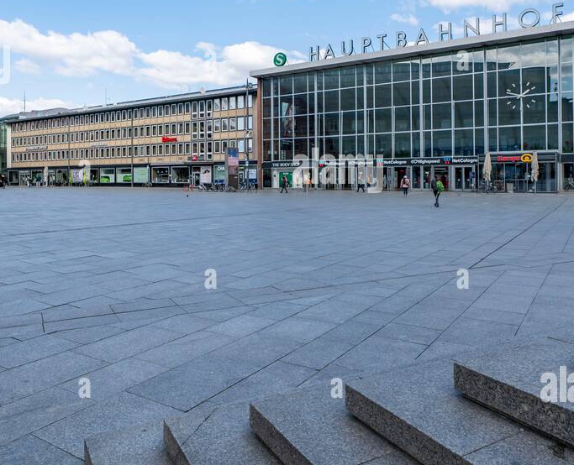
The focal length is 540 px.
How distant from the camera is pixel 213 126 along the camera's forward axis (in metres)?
76.2

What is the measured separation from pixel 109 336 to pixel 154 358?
912 millimetres

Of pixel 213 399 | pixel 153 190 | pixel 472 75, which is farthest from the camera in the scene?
pixel 153 190

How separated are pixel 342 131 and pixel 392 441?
53.0 meters

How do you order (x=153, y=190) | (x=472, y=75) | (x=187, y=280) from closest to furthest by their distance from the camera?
(x=187, y=280), (x=472, y=75), (x=153, y=190)

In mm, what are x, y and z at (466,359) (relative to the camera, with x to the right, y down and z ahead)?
(1074, 756, 3164)

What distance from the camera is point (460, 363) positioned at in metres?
3.09

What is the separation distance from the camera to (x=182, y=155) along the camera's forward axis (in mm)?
80851

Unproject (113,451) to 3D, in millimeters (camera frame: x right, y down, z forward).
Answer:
(-957, 1222, 3193)

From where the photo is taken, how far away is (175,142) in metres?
81.4

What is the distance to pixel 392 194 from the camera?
147ft

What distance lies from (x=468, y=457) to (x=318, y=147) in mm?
54957

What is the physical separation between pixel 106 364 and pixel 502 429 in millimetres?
3398

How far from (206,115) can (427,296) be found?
73.3 m

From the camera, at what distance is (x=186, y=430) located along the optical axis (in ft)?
10.4

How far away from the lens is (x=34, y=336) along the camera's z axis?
565 centimetres

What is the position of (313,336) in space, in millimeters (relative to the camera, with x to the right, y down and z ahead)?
(275, 1020, 5392)

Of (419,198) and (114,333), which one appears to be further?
(419,198)

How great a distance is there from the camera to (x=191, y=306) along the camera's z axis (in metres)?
6.75

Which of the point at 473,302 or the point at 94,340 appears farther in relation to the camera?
the point at 473,302

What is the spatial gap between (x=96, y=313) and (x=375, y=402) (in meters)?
4.45

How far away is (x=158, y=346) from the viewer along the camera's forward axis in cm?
526

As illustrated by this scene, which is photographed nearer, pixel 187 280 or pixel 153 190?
pixel 187 280
